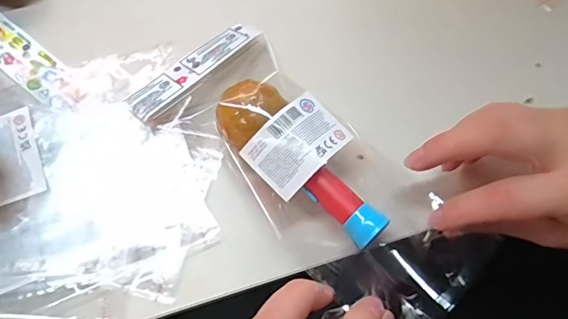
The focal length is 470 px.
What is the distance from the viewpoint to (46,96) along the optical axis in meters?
0.317

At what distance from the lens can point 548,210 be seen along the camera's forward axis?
23.0cm

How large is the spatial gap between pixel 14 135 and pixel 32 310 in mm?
110

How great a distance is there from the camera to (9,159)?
30.1 cm

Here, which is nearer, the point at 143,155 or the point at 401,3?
the point at 143,155

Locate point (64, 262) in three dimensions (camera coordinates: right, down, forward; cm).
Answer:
(-12.7, 5.9, 28.1)

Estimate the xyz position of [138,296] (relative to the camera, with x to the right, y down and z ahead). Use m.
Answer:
(-0.083, 0.078, 0.276)

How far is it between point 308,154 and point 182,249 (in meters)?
0.097

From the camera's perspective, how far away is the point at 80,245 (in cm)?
28.5

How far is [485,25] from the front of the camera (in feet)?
1.208

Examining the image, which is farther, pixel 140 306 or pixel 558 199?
pixel 140 306

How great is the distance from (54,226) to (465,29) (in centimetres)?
33.2

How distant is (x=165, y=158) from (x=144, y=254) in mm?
61

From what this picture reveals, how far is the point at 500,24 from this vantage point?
0.362 meters

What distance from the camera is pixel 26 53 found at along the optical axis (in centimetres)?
32.7

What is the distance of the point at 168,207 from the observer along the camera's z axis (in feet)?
0.964

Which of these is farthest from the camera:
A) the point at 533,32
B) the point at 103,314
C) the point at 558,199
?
the point at 533,32

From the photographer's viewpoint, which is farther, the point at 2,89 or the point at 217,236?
the point at 2,89

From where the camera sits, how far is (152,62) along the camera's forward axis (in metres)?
0.322

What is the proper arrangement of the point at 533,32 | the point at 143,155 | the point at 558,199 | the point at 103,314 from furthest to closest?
the point at 533,32, the point at 143,155, the point at 103,314, the point at 558,199

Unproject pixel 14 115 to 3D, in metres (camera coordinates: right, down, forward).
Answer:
(-0.174, -0.029, 0.311)

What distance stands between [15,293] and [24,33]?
0.176m
